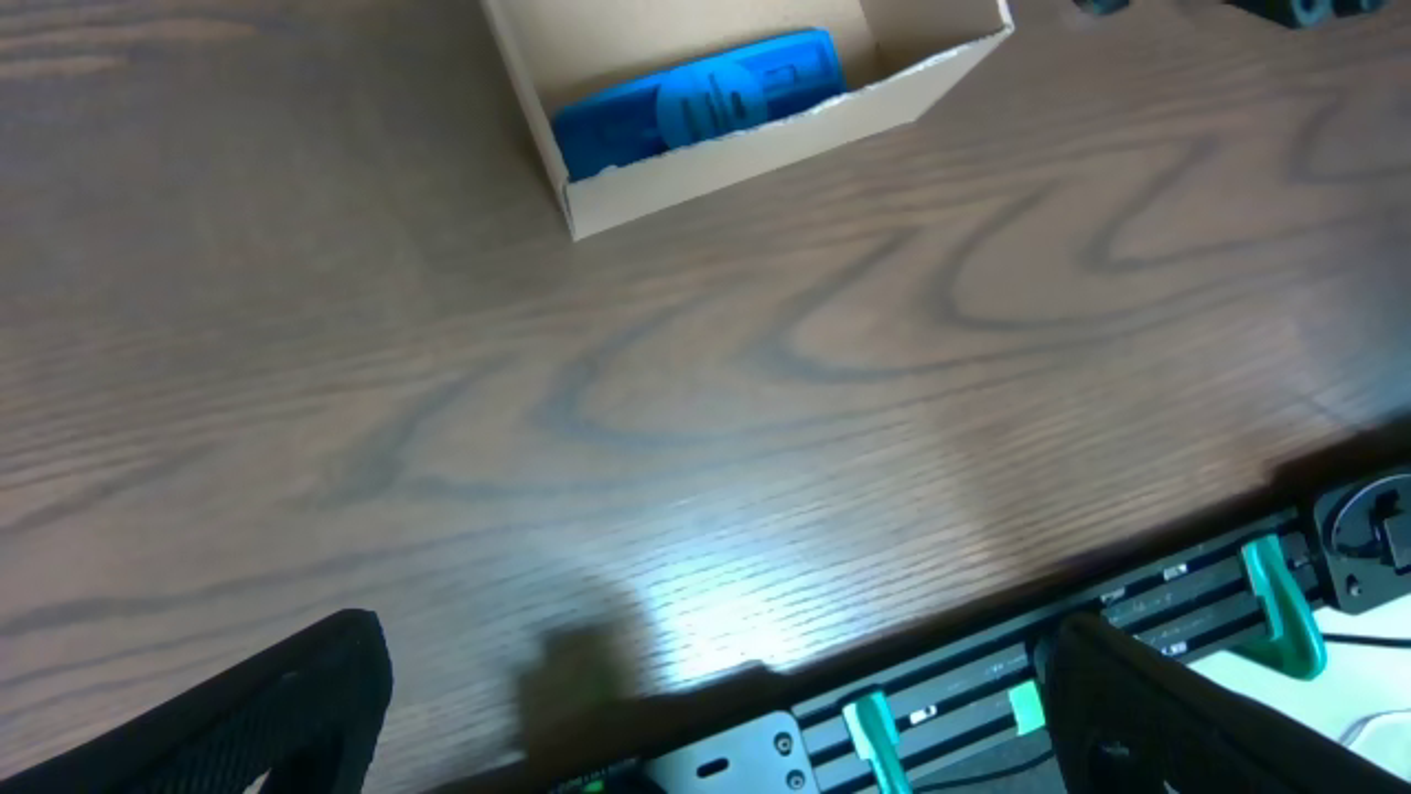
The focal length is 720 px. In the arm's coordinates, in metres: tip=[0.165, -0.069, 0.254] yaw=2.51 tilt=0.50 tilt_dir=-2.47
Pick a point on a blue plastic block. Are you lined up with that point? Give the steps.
Blue plastic block: at (757, 84)
Where the gripper would land: (629, 480)
Error right in the picture ≈ 0.056 m
Error up in the picture ≈ 0.192 m
Picture right, in the arm's axes = (cos(yaw), sin(yaw)) = (cos(2.51), sin(2.51)) = (-0.807, 0.590)
Picture up, in the arm's axes = (-sin(yaw), cos(yaw)) = (-0.590, -0.807)
Move = error right * picture right + error up * picture up = 0.056 * (-0.807, 0.590) + 0.192 * (-0.590, -0.807) = (-0.158, -0.122) m
Target = tip + move = (0.165, -0.069) + (-0.158, -0.122) = (0.007, -0.191) m
Distance to move = sqrt((-0.158)^2 + (-0.122)^2) = 0.200 m
Lined up (within 0.02 m)? 0.200 >= 0.02, so no
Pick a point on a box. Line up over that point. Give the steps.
Box: at (580, 45)
Where the gripper would land: (629, 480)
Error right in the picture ≈ -0.029 m
Error up in the picture ≈ 0.217 m
Picture right, in the arm's axes = (cos(yaw), sin(yaw)) = (cos(2.51), sin(2.51)) = (-0.807, 0.590)
Picture up, in the arm's axes = (-sin(yaw), cos(yaw)) = (-0.590, -0.807)
Move = error right * picture right + error up * picture up = -0.029 * (-0.807, 0.590) + 0.217 * (-0.590, -0.807) = (-0.105, -0.192) m
Target = tip + move = (0.165, -0.069) + (-0.105, -0.192) = (0.060, -0.261) m
Distance to move = sqrt((-0.105)^2 + (-0.192)^2) = 0.219 m
Already lined up (within 0.02 m)? 0.219 >= 0.02, so no
